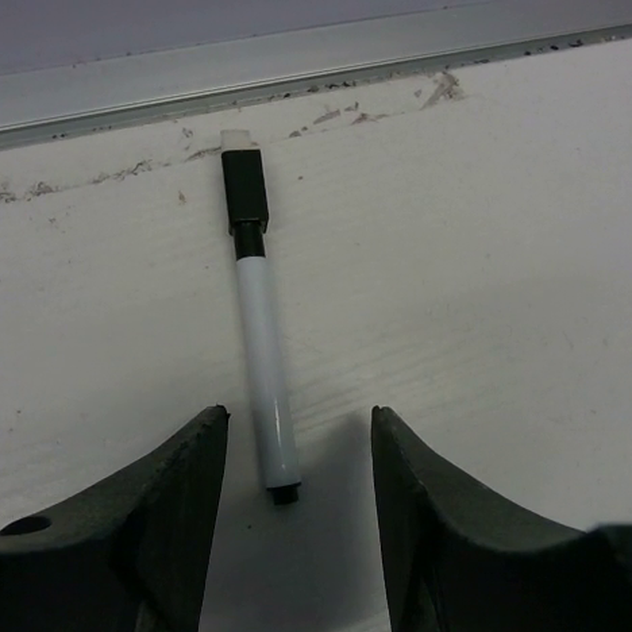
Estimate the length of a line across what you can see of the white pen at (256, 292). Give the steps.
True size ≈ 11.0 cm
Opposite edges: (238, 132), (282, 503)
Apparent size = √((282 - 238)² + (503 - 132)²) = 374 px
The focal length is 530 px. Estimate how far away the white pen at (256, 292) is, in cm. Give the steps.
Distance from the camera = focal length × true size / apparent size = 530 × 11.0 / 374 = 15.6 cm
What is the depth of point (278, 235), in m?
0.167
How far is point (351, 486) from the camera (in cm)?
15.4
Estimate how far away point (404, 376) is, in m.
0.164
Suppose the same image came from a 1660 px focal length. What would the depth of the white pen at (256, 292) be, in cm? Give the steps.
Distance from the camera = focal length × true size / apparent size = 1660 × 11.0 / 374 = 48.8 cm
